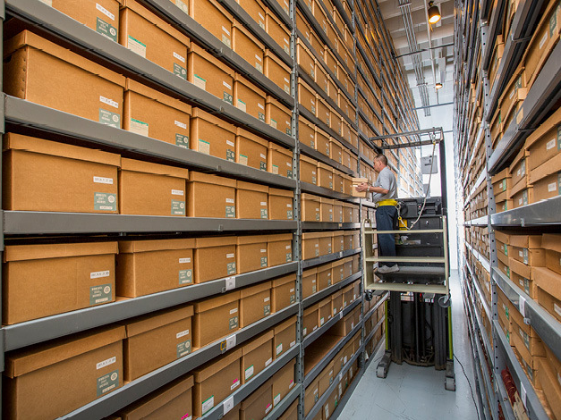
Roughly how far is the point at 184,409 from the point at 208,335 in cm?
35

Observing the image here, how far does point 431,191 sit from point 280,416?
14.8 metres

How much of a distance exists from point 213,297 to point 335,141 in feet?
7.87

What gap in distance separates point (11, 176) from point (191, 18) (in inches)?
47.3

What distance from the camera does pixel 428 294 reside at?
387 cm

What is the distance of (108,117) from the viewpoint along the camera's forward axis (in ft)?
4.29

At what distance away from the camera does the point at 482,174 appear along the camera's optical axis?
9.11 feet

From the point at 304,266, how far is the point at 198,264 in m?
1.31

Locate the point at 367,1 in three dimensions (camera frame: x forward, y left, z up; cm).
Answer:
(547, -143, 345)

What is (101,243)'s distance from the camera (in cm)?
124

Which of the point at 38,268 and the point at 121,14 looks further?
the point at 121,14

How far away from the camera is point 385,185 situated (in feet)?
13.7

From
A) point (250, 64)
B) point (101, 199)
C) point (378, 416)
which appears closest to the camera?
point (101, 199)

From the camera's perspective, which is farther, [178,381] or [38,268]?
[178,381]

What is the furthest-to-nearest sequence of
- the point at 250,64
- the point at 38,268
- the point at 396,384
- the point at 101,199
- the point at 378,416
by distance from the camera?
1. the point at 396,384
2. the point at 378,416
3. the point at 250,64
4. the point at 101,199
5. the point at 38,268

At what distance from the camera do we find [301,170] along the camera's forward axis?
9.52 ft

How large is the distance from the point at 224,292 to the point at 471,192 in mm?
3486

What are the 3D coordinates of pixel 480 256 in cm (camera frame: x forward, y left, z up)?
(337, -203, -47)

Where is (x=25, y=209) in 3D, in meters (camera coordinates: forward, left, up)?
(1.01, 0.78, 0.00)

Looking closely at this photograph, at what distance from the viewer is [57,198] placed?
1102mm

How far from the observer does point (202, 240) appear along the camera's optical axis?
5.76 feet

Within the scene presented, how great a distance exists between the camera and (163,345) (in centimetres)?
150

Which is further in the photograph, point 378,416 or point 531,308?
point 378,416
